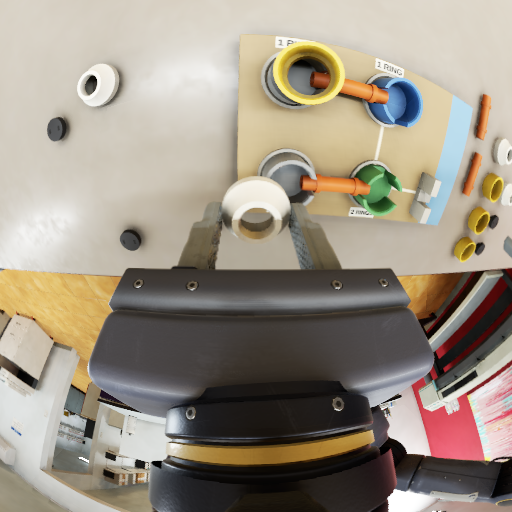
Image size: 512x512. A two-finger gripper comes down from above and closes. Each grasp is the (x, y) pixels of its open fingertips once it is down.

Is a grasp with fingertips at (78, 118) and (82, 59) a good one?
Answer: No

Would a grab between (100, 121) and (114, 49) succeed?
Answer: Yes

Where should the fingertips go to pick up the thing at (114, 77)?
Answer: [[99, 114], [110, 55]]

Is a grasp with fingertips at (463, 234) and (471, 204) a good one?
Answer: No

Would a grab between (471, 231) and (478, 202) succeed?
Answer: Yes

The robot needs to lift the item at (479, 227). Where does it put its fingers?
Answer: [[466, 232], [483, 202]]

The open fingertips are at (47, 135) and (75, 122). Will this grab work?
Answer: Yes

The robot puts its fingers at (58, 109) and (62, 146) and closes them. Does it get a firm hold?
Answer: Yes

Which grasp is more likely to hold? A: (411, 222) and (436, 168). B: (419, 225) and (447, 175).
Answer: A

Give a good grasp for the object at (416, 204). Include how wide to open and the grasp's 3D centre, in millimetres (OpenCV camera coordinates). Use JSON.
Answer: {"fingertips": [[412, 193], [435, 198]], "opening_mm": 48, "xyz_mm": [218, -78, 218]}

